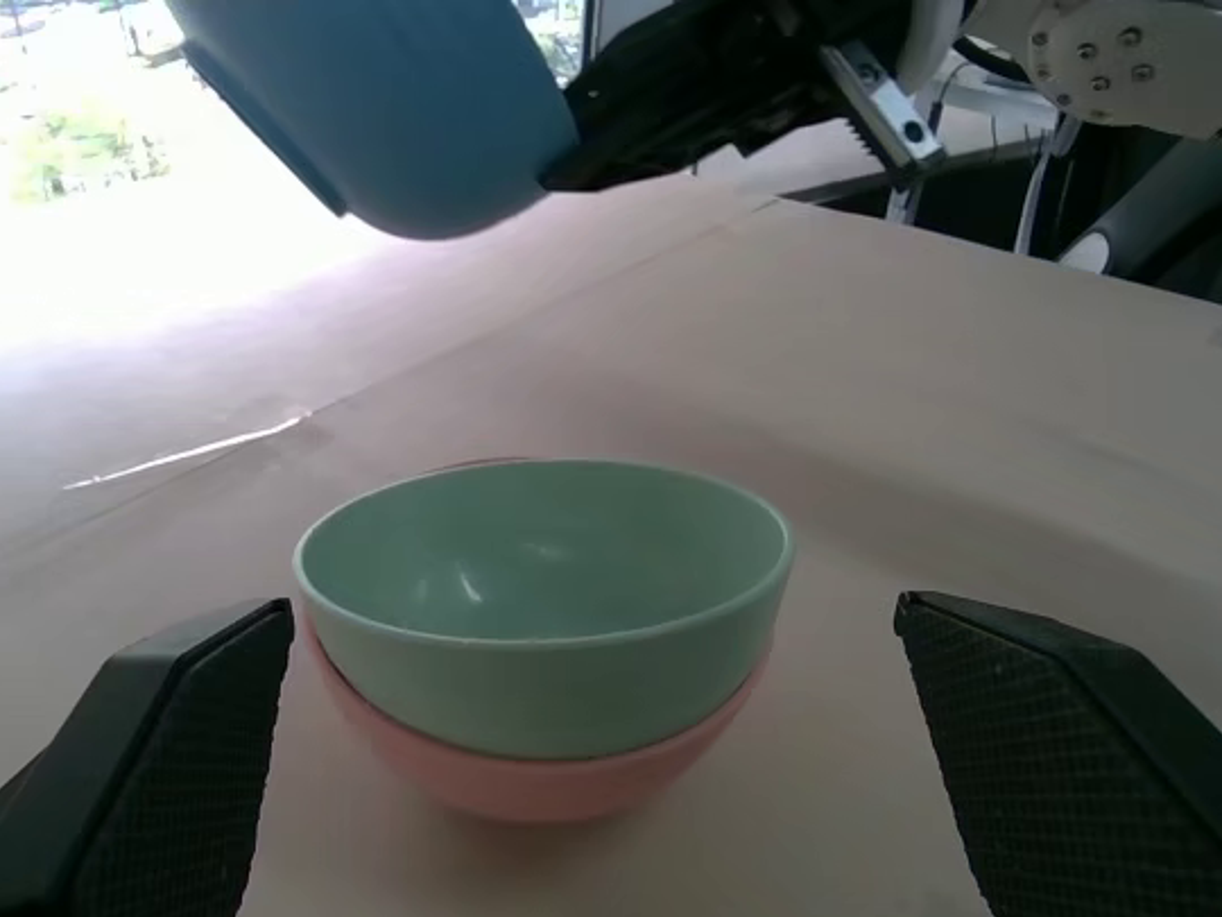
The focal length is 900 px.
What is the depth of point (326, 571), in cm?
23.7
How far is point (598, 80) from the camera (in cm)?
24.1
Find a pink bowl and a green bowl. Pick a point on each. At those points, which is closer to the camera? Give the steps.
Pink bowl: at (508, 791), depth ~ 20.3 cm
Green bowl: at (528, 610), depth ~ 28.3 cm
Comparison: 20.3 < 28.3
Closer to the camera: pink bowl
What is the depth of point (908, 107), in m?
0.240
